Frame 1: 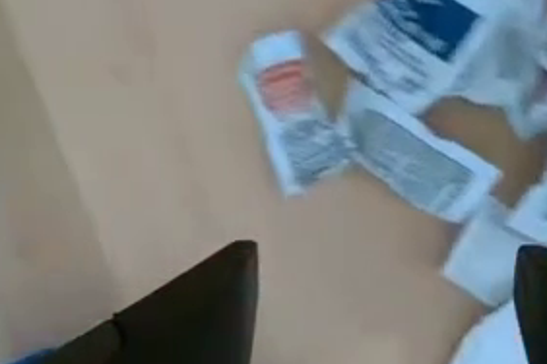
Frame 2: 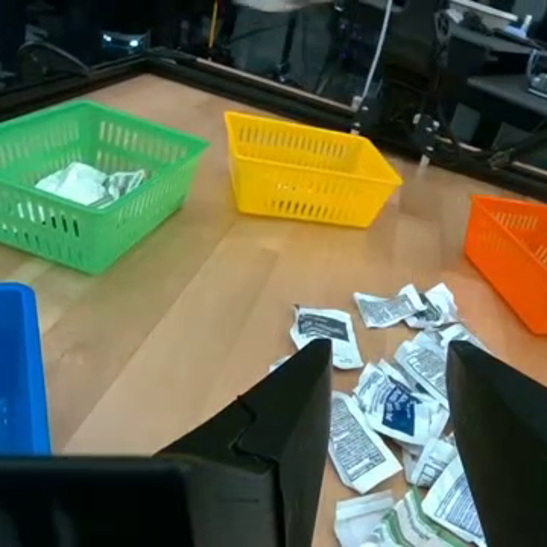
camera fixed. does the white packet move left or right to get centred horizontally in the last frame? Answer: left
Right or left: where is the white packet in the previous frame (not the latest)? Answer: right
